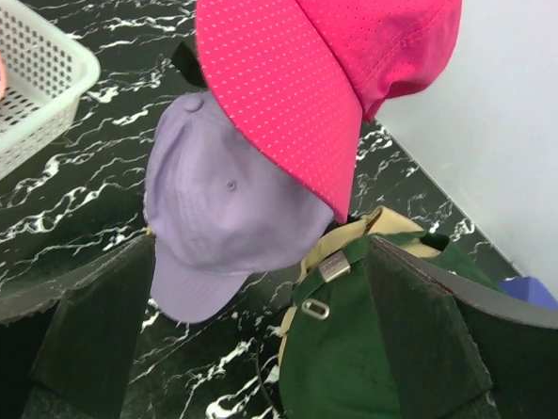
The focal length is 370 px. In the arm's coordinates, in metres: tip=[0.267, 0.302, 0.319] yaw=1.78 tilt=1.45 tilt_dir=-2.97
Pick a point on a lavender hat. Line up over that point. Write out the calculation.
Lavender hat: pixel (229, 217)
Where the gripper would land: (174, 363)
Error right in the image ≈ 0.009 m
Error up in the image ≈ 0.071 m
Image right, in the arm's axes = (cos(yaw), sin(yaw)) = (cos(1.78), sin(1.78)) = (-0.208, 0.978)
Image up, in the arm's axes = (-sin(yaw), cos(yaw)) = (-0.978, -0.208)
Move = error right × image right + error up × image up = 0.009 × (-0.208, 0.978) + 0.071 × (-0.978, -0.208) = (-0.071, -0.006) m
Goal = tip + move = (0.267, 0.302) + (-0.071, -0.006) = (0.196, 0.296) m
Length of the move = √((-0.071)² + (-0.006)²) = 0.071 m
Lined up before moving (within 0.02 m)? 0.071 ≥ 0.02, so no
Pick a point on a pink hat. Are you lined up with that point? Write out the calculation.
Pink hat: pixel (306, 47)
Where the gripper would land: (174, 363)
Error right in the image ≈ 0.012 m
Error up in the image ≈ 0.082 m
Image right, in the arm's axes = (cos(yaw), sin(yaw)) = (cos(1.78), sin(1.78)) = (-0.208, 0.978)
Image up, in the arm's axes = (-sin(yaw), cos(yaw)) = (-0.978, -0.208)
Move = error right × image right + error up × image up = 0.012 × (-0.208, 0.978) + 0.082 × (-0.978, -0.208) = (-0.083, -0.005) m
Goal = tip + move = (0.267, 0.302) + (-0.083, -0.005) = (0.184, 0.297) m
Length of the move = √((-0.083)² + (-0.005)²) = 0.083 m
Lined up (within 0.02 m)? 0.083 ≥ 0.02, so no
